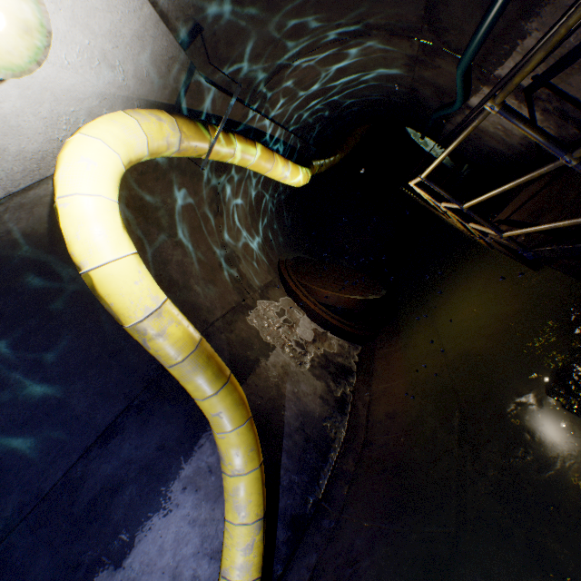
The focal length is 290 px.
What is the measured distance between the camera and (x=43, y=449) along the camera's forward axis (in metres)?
3.03

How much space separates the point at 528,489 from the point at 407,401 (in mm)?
2068

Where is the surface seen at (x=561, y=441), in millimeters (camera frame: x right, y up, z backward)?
(2221, -1239, -2381)

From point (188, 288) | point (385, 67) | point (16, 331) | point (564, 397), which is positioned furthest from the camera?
point (385, 67)

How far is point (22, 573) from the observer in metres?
2.81

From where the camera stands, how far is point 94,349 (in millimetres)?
3275

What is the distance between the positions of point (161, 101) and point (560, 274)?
4.92m

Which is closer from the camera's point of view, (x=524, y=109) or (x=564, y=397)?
(x=564, y=397)

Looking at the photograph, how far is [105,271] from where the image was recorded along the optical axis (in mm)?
2152

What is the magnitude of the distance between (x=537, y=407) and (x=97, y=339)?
4.61 m

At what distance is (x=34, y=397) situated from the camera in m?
2.98

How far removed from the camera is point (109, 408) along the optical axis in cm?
329

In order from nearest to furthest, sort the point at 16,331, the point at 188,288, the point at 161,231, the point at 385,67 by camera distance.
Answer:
the point at 16,331 < the point at 161,231 < the point at 188,288 < the point at 385,67

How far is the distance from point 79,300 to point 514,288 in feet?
19.1

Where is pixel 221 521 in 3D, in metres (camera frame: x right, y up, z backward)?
(-0.78, -2.59, -3.25)

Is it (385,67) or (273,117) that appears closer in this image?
(385,67)

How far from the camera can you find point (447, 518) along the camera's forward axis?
2639 mm

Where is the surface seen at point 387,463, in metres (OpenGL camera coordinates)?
(1.22, -2.18, -3.66)

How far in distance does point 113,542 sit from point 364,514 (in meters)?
2.71

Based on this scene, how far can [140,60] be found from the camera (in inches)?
98.0

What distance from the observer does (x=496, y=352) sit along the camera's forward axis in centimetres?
378

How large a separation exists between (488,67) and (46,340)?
18.7 feet
